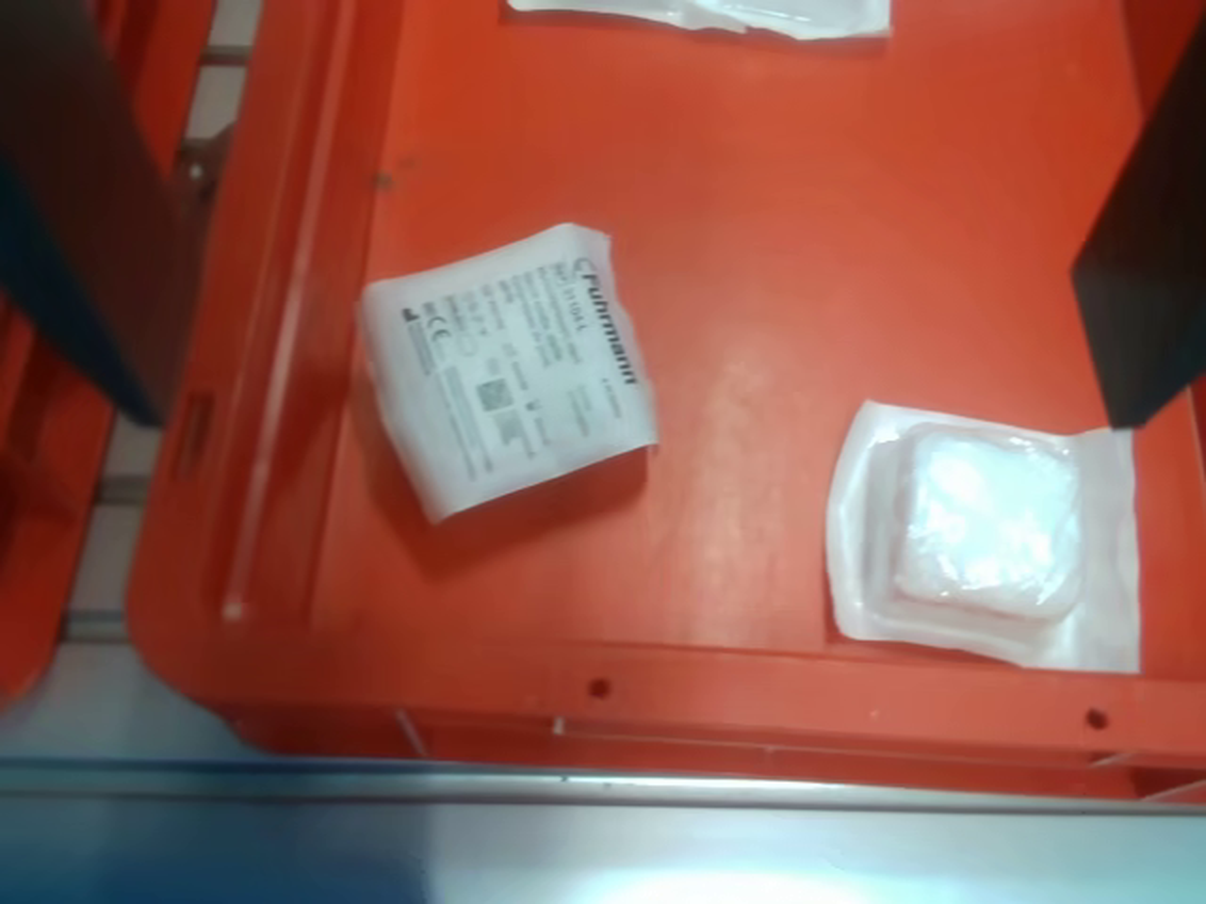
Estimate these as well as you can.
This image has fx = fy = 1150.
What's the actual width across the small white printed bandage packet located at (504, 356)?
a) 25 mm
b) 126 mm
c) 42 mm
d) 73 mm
d
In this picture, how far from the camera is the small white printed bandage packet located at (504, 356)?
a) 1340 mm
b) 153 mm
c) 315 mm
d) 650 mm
c
